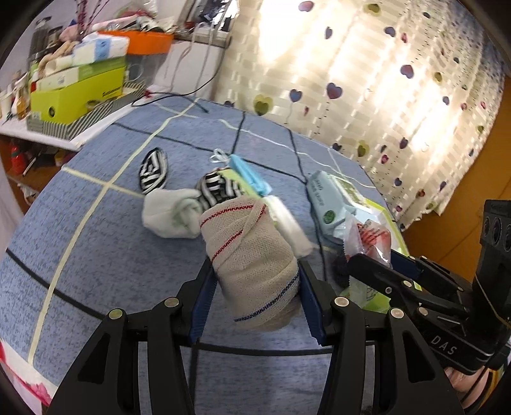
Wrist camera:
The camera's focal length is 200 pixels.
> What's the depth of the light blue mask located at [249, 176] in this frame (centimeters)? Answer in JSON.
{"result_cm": 29.6}
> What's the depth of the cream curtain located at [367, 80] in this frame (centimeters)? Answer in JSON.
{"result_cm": 49.3}
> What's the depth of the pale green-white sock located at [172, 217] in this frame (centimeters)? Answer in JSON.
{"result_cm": 18.8}
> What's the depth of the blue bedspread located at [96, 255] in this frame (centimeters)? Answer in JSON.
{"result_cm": 15.6}
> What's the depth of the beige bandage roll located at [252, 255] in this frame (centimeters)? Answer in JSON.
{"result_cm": 9.7}
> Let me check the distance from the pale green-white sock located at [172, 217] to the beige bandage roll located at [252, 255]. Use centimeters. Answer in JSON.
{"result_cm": 12.3}
